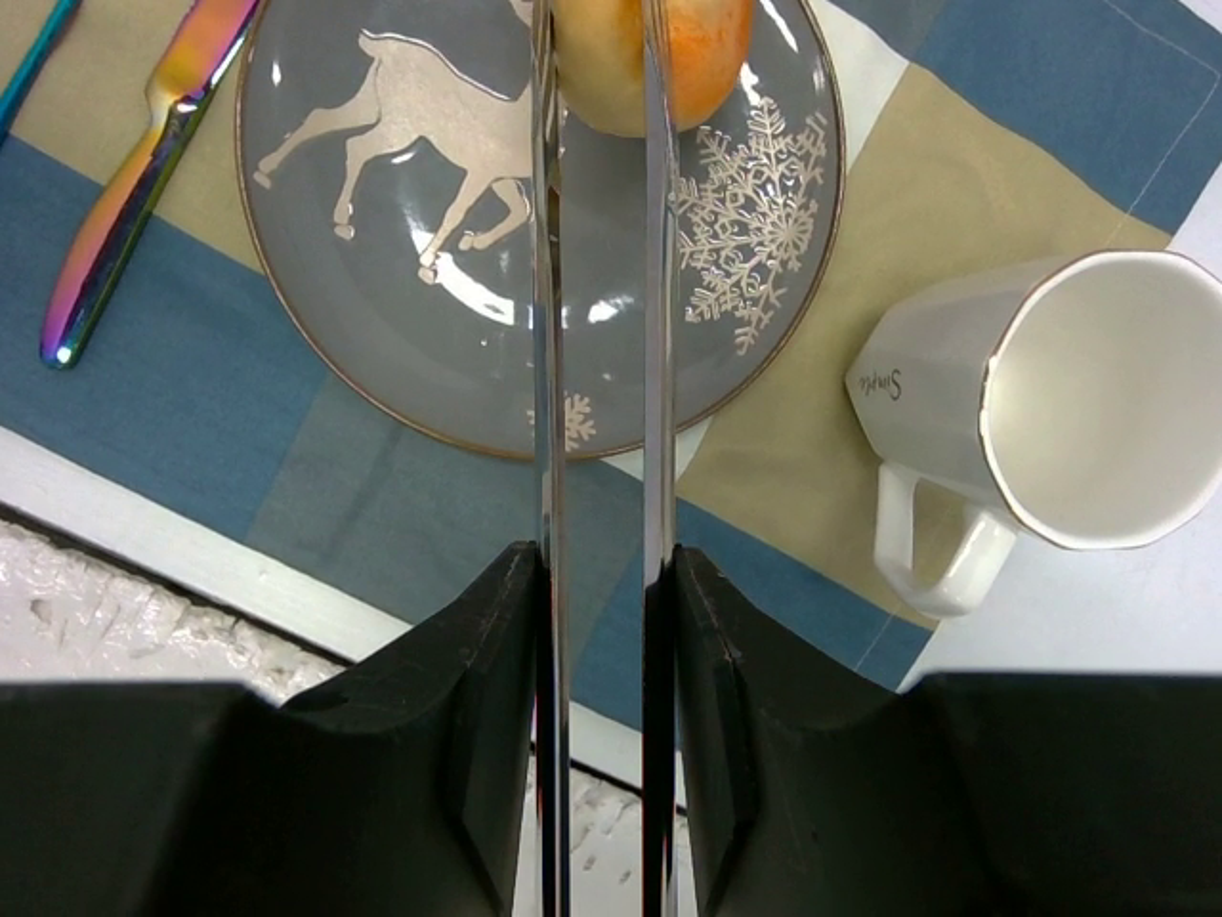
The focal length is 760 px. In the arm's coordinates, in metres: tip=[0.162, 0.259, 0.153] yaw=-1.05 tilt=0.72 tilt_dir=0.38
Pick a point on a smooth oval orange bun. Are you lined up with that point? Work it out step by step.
Smooth oval orange bun: pixel (600, 37)
Spot straight below the gripper: (567, 460)
Error right in the picture ≈ 0.006 m
Error up in the picture ≈ 0.119 m
Picture right, in the arm's axes = (cos(yaw), sin(yaw)) = (cos(-1.05), sin(-1.05)) = (0.498, -0.867)
Picture up, in the arm's axes = (-sin(yaw), cos(yaw)) = (0.867, 0.498)
Move = error right × picture right + error up × picture up = 0.006 × (0.498, -0.867) + 0.119 × (0.867, 0.498) = (0.106, 0.054) m
Target = tip + move = (0.162, 0.259) + (0.106, 0.054) = (0.268, 0.313) m
Length of the move = √(0.106² + 0.054²) = 0.119 m
Lined up (within 0.02 m)? 0.119 ≥ 0.02, so no
